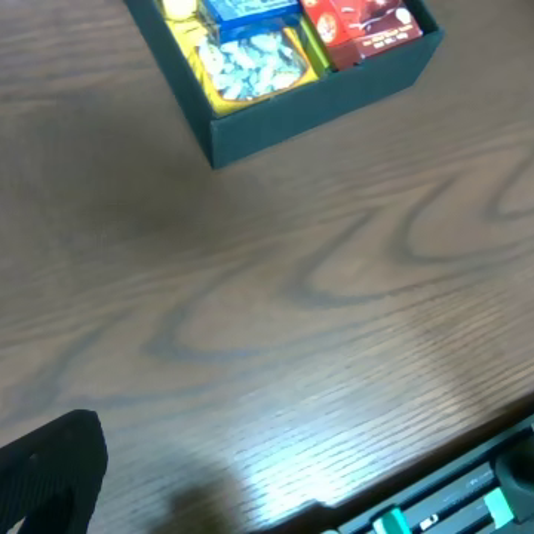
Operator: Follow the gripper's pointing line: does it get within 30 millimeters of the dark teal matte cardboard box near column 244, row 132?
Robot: No
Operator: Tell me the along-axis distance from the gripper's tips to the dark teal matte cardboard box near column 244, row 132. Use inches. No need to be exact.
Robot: 12
